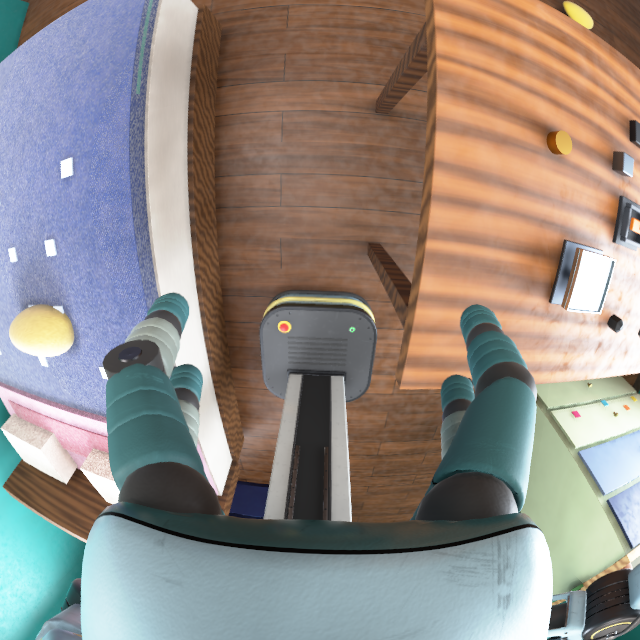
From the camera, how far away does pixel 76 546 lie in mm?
1362

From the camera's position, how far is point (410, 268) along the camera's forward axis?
1.194 m

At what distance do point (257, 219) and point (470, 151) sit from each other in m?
0.948

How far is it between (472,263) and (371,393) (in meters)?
1.212

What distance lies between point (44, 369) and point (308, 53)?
1651mm

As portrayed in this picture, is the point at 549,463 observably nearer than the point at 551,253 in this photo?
No

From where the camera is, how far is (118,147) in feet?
1.676

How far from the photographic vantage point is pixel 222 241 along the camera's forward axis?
116.5 centimetres

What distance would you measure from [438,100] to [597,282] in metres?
0.380

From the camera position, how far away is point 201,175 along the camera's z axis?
889 millimetres

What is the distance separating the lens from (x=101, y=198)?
0.566 meters

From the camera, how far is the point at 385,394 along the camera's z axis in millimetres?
1495

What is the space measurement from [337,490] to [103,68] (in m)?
1.254

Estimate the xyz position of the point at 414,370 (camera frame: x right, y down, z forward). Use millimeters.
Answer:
(152, 81, 456)

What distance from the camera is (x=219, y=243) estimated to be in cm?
116.9

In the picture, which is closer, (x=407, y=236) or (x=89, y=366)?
(x=89, y=366)

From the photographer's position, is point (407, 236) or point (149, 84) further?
point (407, 236)

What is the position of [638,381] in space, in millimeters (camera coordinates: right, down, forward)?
(2768, 535, 1447)

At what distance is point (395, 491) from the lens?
1936 mm

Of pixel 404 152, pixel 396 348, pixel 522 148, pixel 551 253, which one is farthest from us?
pixel 396 348

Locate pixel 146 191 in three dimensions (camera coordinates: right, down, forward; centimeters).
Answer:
(-45.2, -33.4, 62.8)

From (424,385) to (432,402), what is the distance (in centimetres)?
119.3

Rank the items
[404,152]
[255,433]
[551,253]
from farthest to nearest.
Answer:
[255,433]
[404,152]
[551,253]
